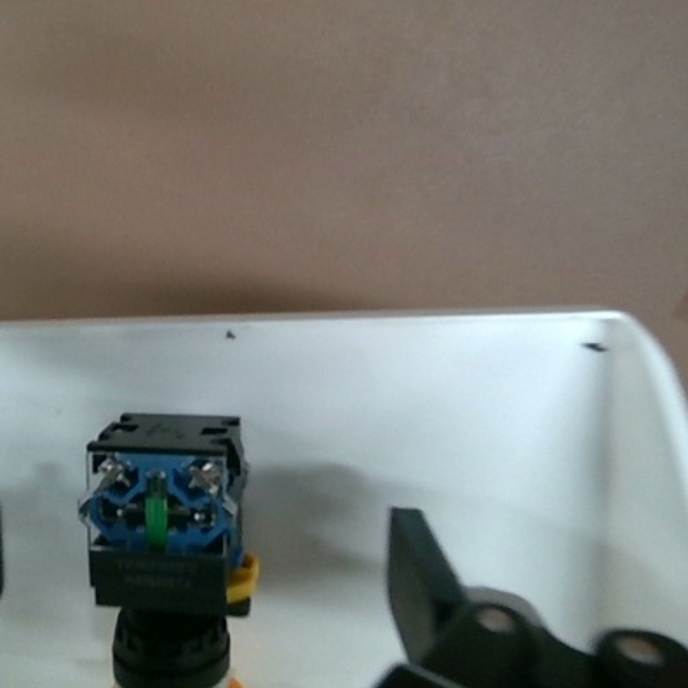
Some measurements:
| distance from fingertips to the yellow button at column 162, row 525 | 13 millimeters |
